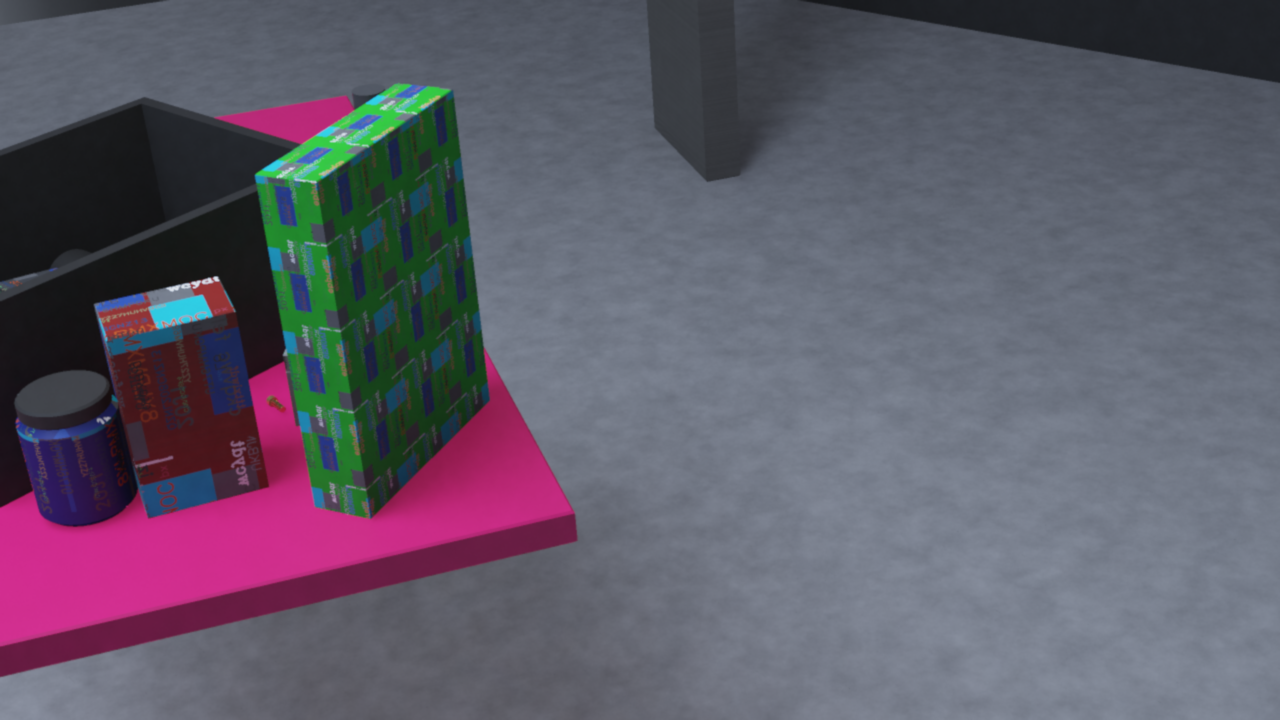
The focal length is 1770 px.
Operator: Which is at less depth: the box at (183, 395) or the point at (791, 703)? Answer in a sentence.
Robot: Looking at the box at (183, 395) and the point at (791, 703), the camera sits closer to the box at (183, 395).
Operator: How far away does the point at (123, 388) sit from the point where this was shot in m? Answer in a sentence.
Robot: The estimated depth of the point at (123, 388) from the camera is 1.36 m.
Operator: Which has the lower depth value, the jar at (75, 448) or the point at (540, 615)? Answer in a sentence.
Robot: In the depth comparison of the jar at (75, 448) and the point at (540, 615), the closer one is the jar at (75, 448).
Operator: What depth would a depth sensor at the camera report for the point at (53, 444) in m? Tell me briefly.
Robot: The point at (53, 444) sits 1.37 m from the camera.
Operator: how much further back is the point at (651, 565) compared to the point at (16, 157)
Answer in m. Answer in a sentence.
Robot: The difference in camera distance, the point at (651, 565) minus the point at (16, 157), is 1.17 m.
